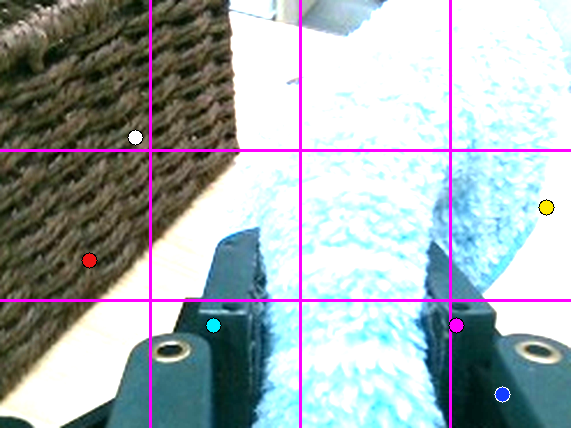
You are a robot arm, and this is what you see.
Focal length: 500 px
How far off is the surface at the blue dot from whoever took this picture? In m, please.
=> about 0.065 m
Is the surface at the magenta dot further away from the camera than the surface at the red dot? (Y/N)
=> N
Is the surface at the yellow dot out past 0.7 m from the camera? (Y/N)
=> N
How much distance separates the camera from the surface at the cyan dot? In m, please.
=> about 0.072 m
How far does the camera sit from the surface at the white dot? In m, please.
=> about 0.217 m
